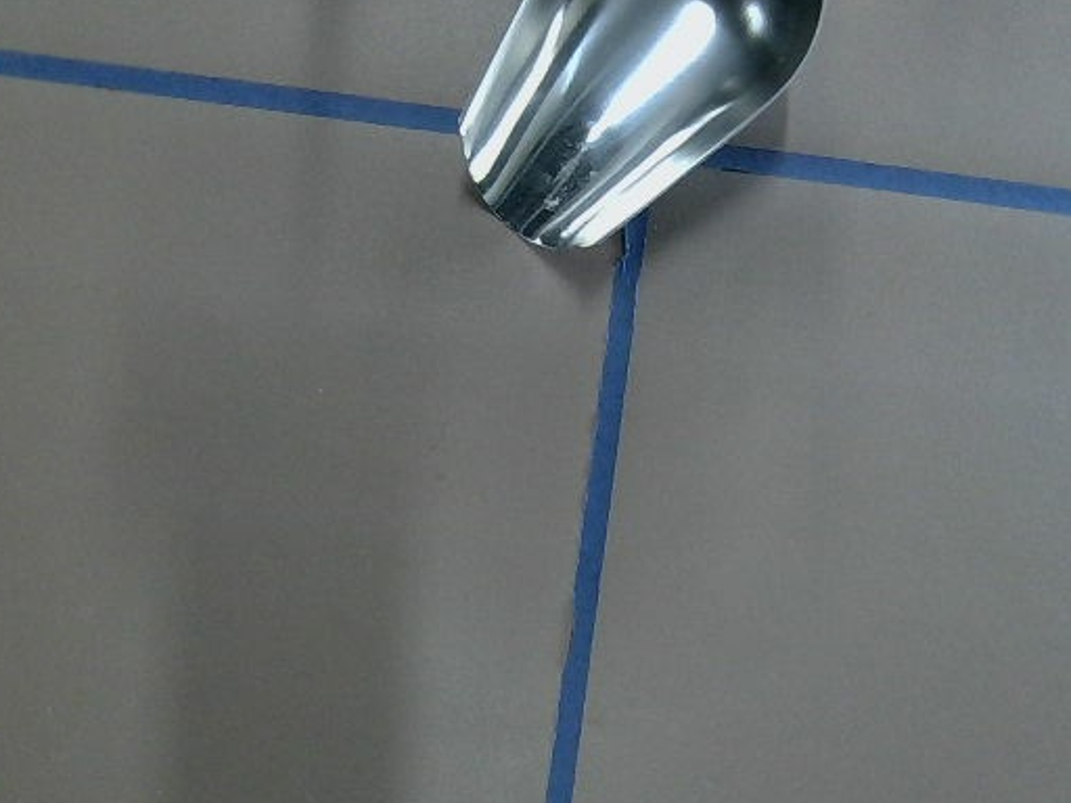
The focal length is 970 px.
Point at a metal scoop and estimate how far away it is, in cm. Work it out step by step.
Pixel: (657, 34)
Opposite edges: (522, 0), (747, 122)
Span in pixels = √((747 - 522)² + (122 - 0)²) = 256 px
True span ≈ 9.1 cm
Distance = focal length · true span / span in pixels = 970 · 9.1 / 256 = 34.5 cm
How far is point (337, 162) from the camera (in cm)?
37.4
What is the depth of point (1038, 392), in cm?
37.6
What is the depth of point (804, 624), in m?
0.376
